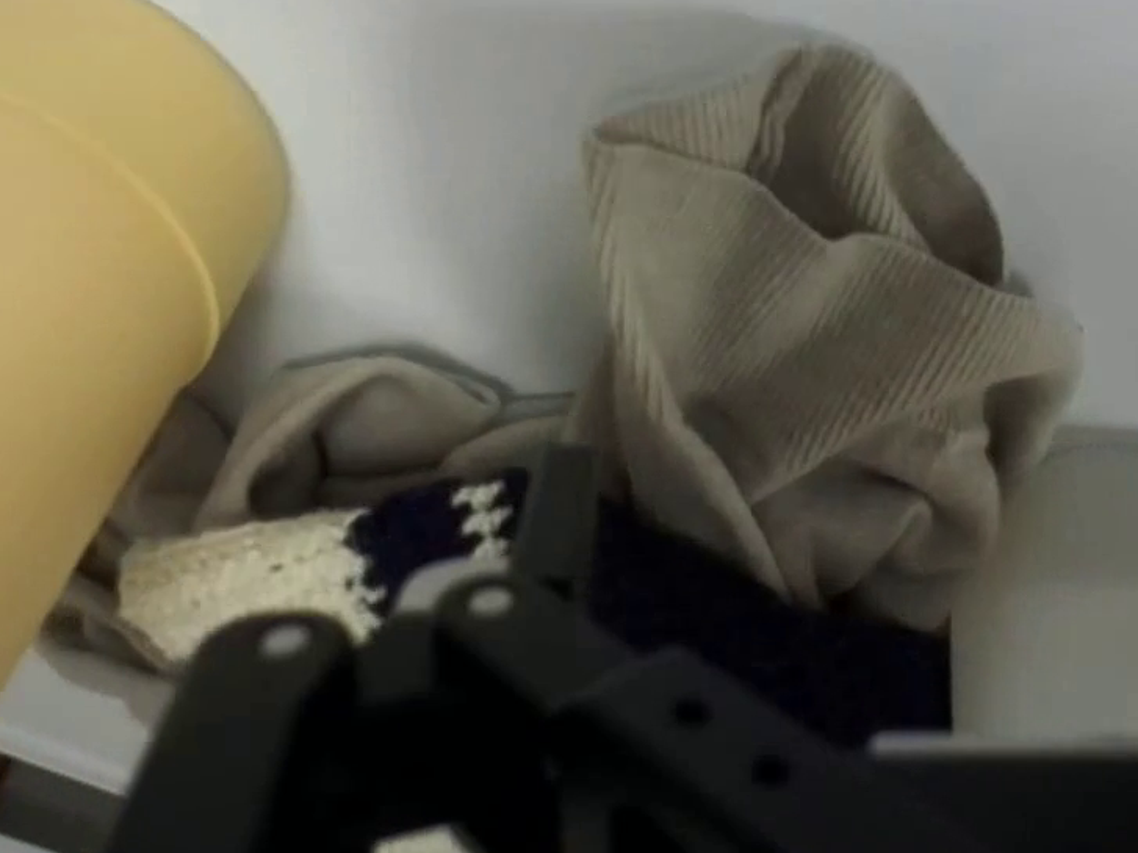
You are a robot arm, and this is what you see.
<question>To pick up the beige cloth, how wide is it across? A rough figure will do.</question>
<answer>107 millimeters</answer>
